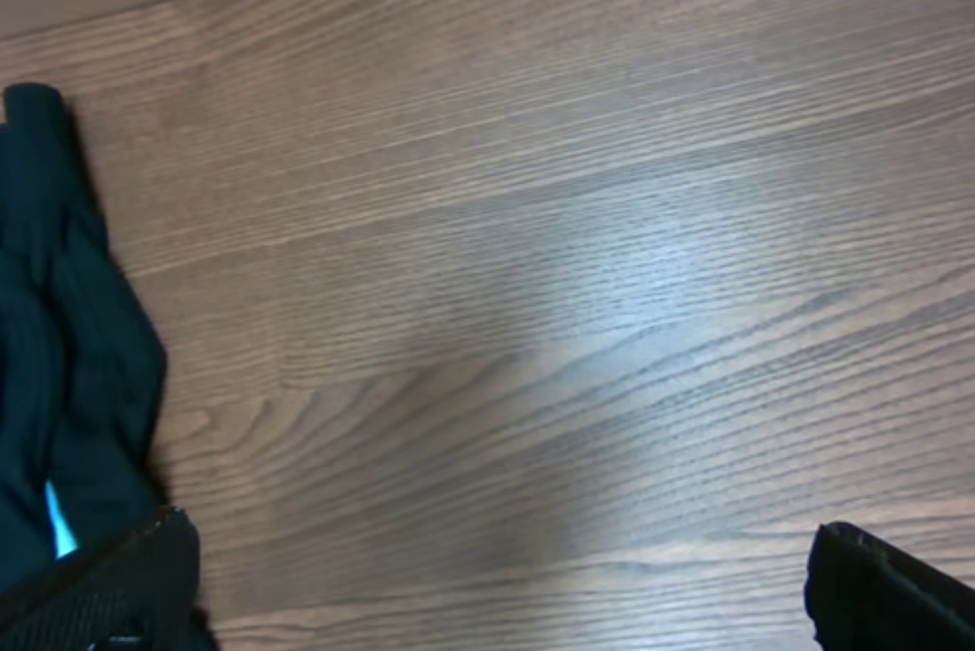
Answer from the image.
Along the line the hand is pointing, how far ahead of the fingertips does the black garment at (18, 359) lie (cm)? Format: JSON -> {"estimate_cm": 23.2}
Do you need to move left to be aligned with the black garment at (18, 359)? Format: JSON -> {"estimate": true}
